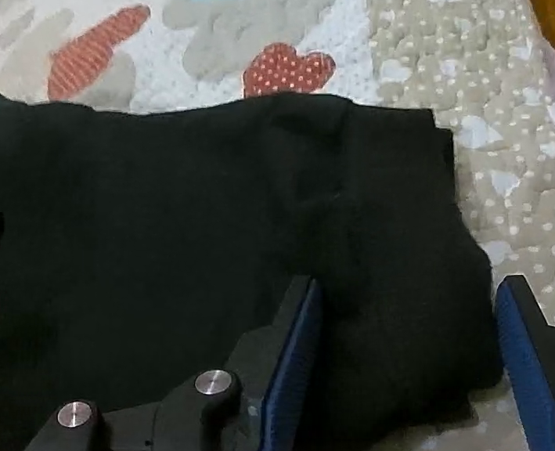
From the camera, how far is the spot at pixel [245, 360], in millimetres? 93 mm, roughly.
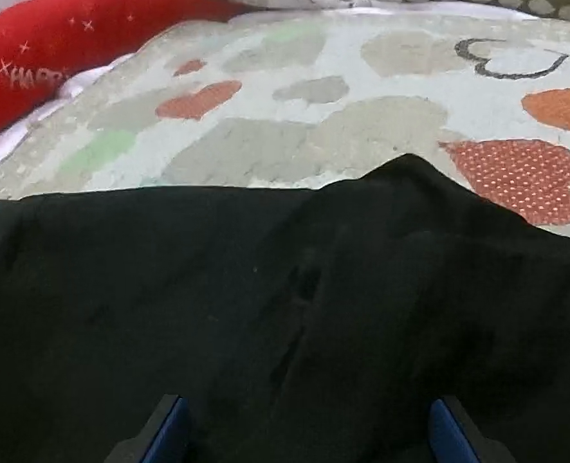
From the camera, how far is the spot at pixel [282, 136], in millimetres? 278 mm, roughly.
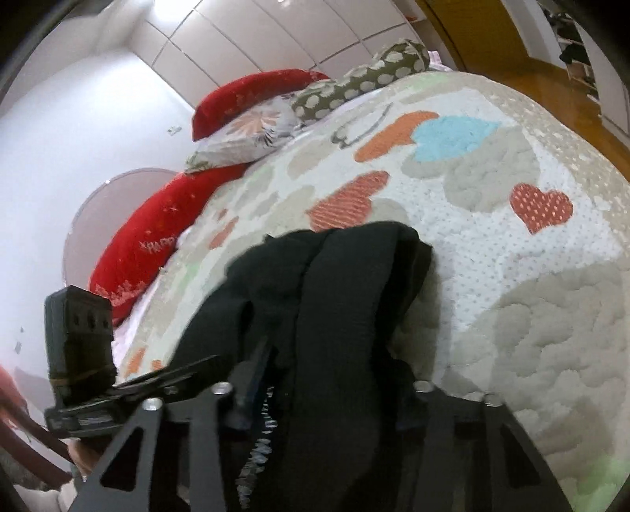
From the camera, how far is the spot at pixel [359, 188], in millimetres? 220 mm, roughly.
